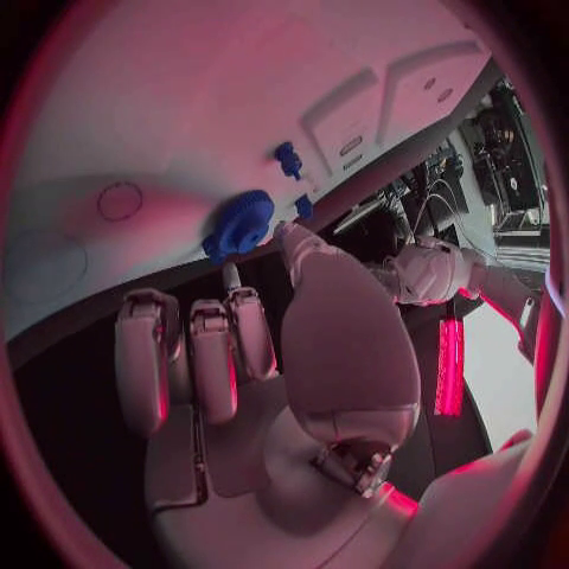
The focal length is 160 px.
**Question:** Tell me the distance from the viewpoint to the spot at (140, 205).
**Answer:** about 6.3 cm

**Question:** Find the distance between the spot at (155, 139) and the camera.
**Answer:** about 4.3 cm

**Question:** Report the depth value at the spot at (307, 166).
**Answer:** about 13.8 cm

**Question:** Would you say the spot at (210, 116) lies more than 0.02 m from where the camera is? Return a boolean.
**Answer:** true

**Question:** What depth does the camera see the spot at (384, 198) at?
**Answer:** about 124.6 cm

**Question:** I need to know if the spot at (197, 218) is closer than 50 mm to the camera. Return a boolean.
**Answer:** false

